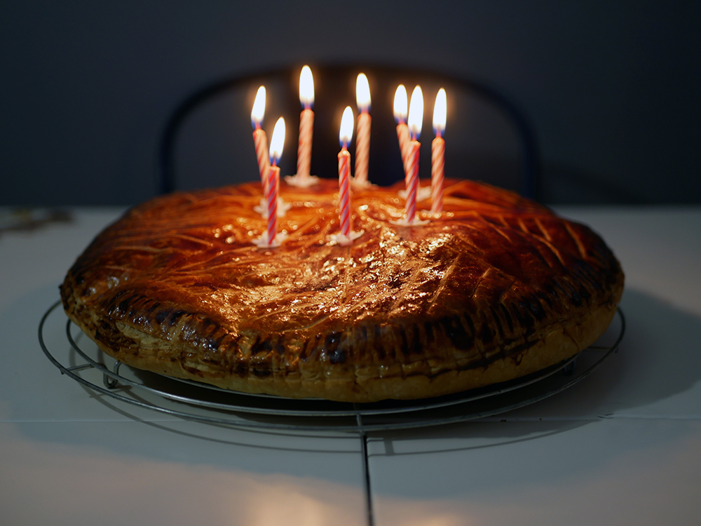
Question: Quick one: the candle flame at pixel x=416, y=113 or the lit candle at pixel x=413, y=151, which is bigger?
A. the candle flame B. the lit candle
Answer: B.

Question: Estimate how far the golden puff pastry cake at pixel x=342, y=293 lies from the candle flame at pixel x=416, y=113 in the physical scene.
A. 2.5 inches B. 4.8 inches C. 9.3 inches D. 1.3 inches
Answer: B.

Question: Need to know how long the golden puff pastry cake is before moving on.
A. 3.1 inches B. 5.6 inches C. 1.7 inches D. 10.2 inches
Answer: D.

